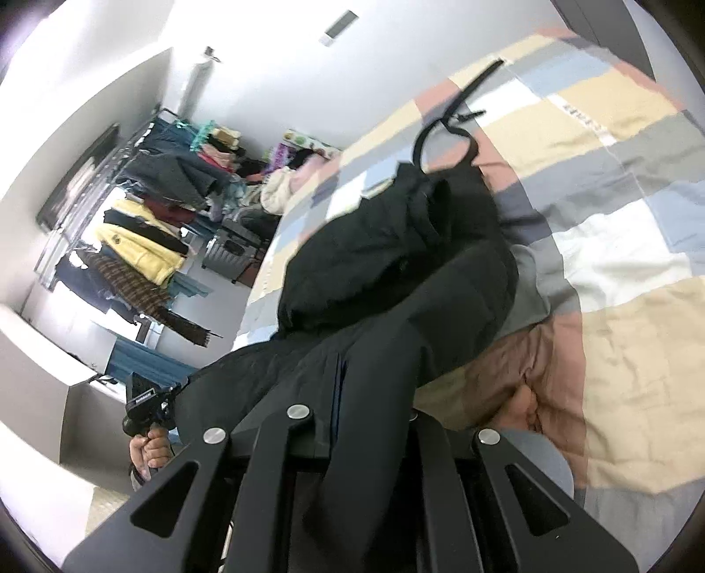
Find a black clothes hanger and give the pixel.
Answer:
(454, 119)

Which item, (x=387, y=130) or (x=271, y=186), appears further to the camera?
(x=271, y=186)

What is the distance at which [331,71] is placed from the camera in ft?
4.996

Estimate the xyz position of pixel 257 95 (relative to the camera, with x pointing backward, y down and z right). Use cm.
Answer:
(-176.6, -165.7, -77.7)

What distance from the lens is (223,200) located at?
2.294 meters

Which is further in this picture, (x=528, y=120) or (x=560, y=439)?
(x=528, y=120)

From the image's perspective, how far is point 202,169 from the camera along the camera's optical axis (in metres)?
1.687

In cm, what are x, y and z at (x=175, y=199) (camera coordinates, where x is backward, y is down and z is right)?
(-165.4, -68.5, -130.3)

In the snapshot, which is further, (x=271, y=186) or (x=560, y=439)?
(x=271, y=186)

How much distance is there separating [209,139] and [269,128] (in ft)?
1.829

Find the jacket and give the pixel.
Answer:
(397, 265)

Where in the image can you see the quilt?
(616, 220)

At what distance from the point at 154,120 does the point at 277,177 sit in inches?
60.96

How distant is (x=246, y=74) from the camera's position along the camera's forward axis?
1.579 m

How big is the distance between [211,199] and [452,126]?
6.464ft

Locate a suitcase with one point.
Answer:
(232, 251)

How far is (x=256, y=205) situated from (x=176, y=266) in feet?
3.669

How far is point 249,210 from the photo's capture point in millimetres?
2293

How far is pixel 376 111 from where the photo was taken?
5.847ft

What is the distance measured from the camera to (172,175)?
1537mm

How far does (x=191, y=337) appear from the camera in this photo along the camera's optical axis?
5.252ft
